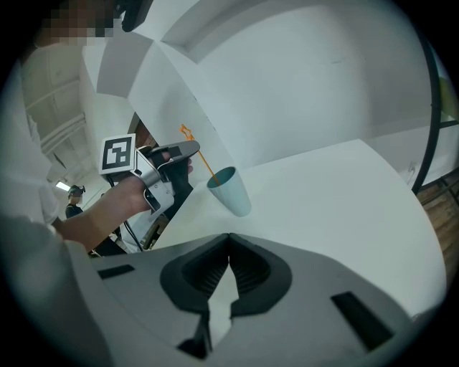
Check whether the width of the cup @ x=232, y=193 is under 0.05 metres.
no

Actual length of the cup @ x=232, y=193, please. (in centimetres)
approx. 12.7 centimetres

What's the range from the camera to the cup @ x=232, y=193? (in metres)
approx. 0.233 metres

